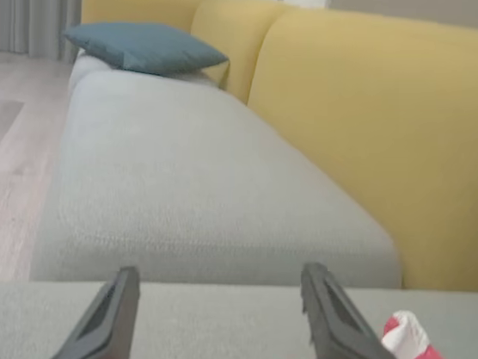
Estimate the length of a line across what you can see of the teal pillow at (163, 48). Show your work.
Physical span ≈ 50.9 cm
Edge pixels: (81, 48), (214, 48)
Span in pixels = 214 − 81 = 133 px
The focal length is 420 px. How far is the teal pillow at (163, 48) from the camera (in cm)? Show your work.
Depth = focal length × physical span / span in pixels = 420 × 50.9 / 133 = 160.7 cm
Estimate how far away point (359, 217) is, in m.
0.731
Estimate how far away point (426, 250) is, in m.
0.695
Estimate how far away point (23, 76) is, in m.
2.576
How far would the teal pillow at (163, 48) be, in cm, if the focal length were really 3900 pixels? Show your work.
Depth = focal length × physical span / span in pixels = 3900 × 50.9 / 133 = 1492.6 cm
